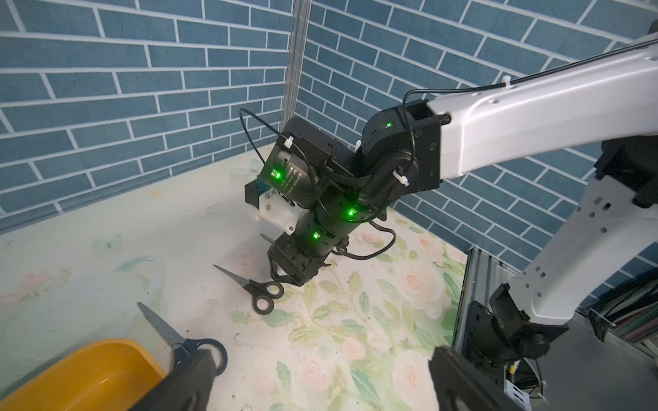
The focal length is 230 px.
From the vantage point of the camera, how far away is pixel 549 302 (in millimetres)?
314

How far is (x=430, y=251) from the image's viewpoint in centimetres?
59.9

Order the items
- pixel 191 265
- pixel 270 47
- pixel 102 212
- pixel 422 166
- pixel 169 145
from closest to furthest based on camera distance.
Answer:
pixel 422 166 → pixel 191 265 → pixel 102 212 → pixel 169 145 → pixel 270 47

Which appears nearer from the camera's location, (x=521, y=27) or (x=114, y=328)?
(x=114, y=328)

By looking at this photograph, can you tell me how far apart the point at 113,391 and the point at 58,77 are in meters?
0.438

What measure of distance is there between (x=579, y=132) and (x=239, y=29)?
64.3 cm

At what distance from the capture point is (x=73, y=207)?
0.454 metres

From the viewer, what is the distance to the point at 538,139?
18.1 cm

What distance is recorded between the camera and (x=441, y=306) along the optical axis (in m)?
0.485

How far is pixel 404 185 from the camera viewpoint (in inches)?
7.35

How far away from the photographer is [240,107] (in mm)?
654

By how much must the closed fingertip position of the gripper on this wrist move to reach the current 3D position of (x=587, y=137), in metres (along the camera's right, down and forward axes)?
(0.207, -0.110, 0.084)

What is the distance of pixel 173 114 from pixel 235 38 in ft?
0.730

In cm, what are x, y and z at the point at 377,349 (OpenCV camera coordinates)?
(9.4, 20.7, 39.0)

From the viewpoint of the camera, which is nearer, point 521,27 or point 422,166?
point 422,166

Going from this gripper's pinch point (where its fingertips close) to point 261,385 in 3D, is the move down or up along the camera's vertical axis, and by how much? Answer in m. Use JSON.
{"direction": "down", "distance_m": 0.166}

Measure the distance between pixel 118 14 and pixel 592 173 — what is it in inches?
35.75

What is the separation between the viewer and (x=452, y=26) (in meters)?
0.488

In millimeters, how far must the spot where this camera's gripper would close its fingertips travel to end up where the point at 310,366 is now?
299

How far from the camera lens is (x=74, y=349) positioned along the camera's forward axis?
295mm

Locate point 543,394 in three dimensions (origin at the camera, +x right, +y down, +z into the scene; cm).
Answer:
(39.3, 29.1, 40.5)

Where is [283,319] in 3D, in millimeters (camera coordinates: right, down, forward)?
(-64, 159, 386)

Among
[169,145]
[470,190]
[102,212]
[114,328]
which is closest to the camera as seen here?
[114,328]

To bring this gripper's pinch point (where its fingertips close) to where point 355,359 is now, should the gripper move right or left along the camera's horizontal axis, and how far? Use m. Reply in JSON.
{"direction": "right", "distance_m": 0.054}

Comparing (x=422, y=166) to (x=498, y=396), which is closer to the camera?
(x=498, y=396)

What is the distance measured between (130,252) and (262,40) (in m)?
0.565

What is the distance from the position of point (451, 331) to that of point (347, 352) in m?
0.225
